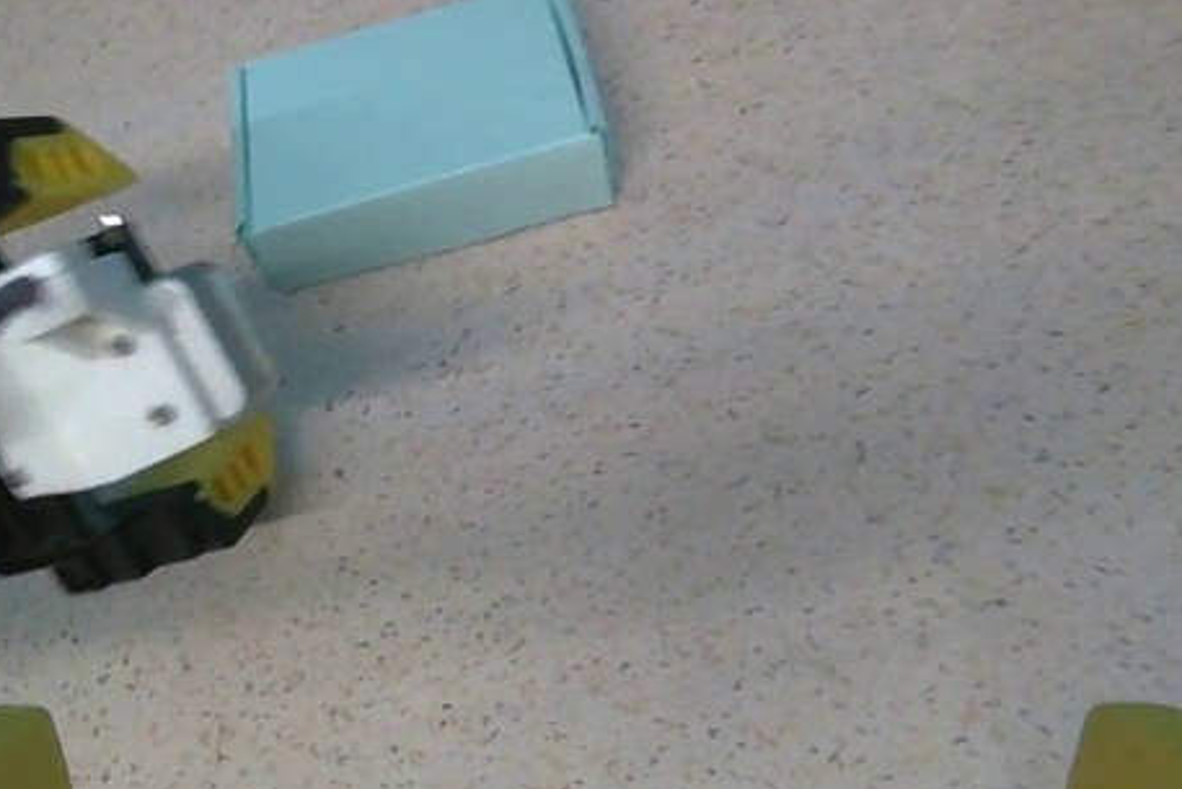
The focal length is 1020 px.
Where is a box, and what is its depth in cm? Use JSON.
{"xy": [415, 133], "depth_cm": 41.3}
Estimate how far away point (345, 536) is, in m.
0.37
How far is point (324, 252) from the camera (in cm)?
42.1
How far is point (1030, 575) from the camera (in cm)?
32.1
